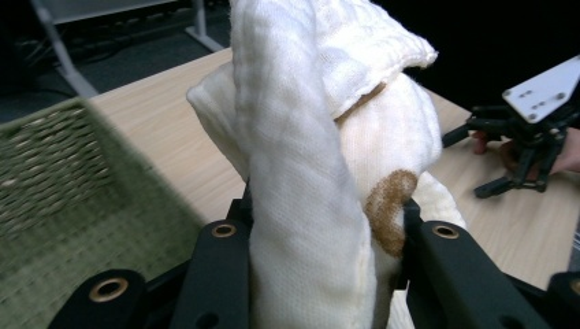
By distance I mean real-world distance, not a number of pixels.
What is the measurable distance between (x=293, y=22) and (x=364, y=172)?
4.2 centimetres

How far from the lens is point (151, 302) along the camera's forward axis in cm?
6.4

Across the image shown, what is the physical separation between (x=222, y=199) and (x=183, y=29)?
1944 millimetres

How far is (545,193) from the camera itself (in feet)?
1.365

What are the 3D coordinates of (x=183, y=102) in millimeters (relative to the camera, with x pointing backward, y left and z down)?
(-442, 158, -93)

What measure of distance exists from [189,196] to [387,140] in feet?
0.975

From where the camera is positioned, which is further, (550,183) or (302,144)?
(550,183)

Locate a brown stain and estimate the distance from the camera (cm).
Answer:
[387, 210], 7.7 cm

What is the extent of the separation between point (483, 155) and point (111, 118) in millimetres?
544

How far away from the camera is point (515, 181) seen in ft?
1.179

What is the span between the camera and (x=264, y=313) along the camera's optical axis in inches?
2.37

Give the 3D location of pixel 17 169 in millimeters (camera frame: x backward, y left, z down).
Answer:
(-249, 231, 4)

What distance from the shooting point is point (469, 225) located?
0.364m

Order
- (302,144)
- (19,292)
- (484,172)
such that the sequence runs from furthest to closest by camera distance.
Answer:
(484,172)
(19,292)
(302,144)

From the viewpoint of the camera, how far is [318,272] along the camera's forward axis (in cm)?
5.9

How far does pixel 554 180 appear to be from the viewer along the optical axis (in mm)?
438

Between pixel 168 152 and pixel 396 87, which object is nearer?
pixel 396 87

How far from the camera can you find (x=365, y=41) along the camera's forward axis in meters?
0.094
